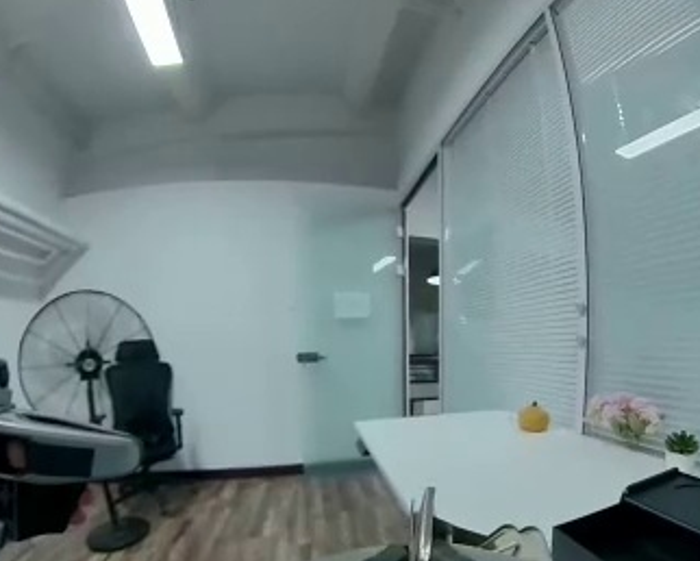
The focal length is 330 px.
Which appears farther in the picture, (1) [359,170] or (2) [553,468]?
(1) [359,170]

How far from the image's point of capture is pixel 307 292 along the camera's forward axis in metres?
2.81

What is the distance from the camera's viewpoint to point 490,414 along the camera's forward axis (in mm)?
1067

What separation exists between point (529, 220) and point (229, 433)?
2610 millimetres

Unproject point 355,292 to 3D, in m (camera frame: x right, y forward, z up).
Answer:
(0.044, 2.843, -0.097)

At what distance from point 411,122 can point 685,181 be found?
8.148ft

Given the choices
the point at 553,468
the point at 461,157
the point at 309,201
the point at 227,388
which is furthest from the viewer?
the point at 309,201

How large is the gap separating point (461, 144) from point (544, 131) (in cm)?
80.0

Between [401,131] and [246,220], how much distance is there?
1.59m

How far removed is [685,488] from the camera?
0.22 m

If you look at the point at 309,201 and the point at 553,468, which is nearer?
the point at 553,468

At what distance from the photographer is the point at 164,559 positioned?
1245mm

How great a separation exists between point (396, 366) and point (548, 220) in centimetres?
198.5

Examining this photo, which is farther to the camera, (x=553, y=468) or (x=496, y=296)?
(x=496, y=296)

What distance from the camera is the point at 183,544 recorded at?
1407mm

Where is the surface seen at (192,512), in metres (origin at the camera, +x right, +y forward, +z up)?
(-1.169, 1.822, -1.482)

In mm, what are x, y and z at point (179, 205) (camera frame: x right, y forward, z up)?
(-1485, 2911, 704)

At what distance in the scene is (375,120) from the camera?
10.668 ft

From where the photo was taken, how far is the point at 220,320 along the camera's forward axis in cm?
270.1

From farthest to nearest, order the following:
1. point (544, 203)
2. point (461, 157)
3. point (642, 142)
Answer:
1. point (461, 157)
2. point (544, 203)
3. point (642, 142)

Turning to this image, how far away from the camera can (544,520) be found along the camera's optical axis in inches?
12.56

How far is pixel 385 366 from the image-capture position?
2725 millimetres

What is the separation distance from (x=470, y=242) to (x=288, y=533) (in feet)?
6.36
